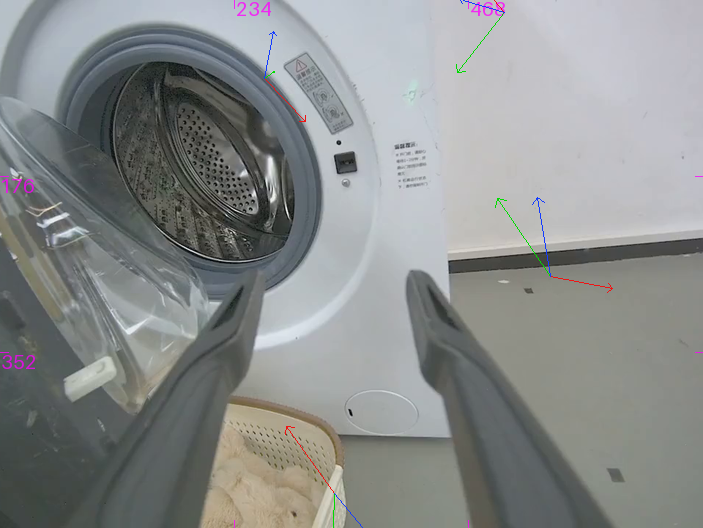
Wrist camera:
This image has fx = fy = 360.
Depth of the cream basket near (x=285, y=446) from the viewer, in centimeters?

55.3

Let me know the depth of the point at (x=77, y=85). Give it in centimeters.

37.3

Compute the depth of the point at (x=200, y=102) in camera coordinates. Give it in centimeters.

73.3

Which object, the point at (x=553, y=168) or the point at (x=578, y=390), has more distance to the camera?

point at (x=553, y=168)

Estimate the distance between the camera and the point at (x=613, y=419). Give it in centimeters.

59.3

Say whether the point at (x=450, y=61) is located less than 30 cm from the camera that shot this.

no

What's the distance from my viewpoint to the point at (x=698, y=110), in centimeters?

74.4

